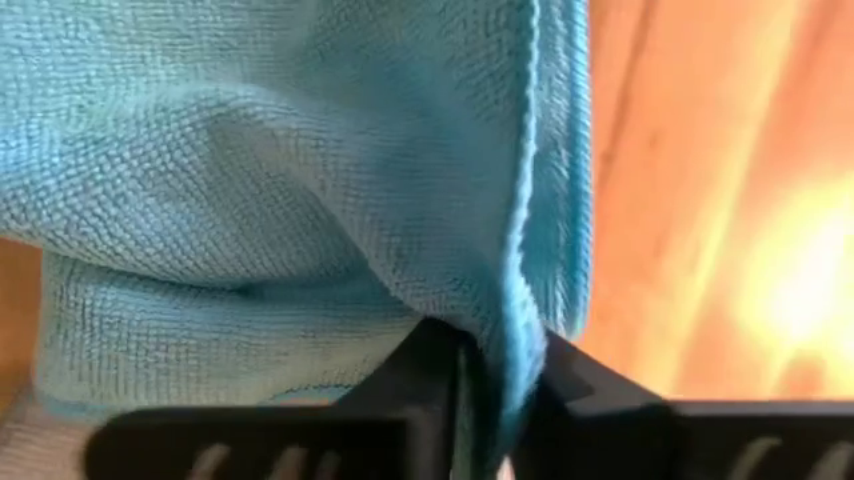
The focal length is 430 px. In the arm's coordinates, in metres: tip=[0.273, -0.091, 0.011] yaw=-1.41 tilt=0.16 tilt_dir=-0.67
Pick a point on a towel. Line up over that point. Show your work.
Towel: pixel (295, 166)
Going straight down, the gripper lands at: (460, 287)
Offset right in the image: about -0.041 m
Offset up in the image: about 0.038 m
Image right, in the arm's axes = (cos(yaw), sin(yaw)) = (cos(-1.41), sin(-1.41)) = (0.160, -0.987)
Image up, in the arm's axes = (-sin(yaw), cos(yaw)) = (0.987, 0.160)
Move = offset right * image right + offset up * image up = -0.041 * (0.160, -0.987) + 0.038 * (0.987, 0.160) = (0.031, 0.047) m
Goal = tip + move = (0.273, -0.091) + (0.031, 0.047) = (0.304, -0.044) m
Length of the move = sqrt(0.031^2 + 0.047^2) = 0.056 m
Lined up already (within 0.02 m)? 0.056 >= 0.02, so no
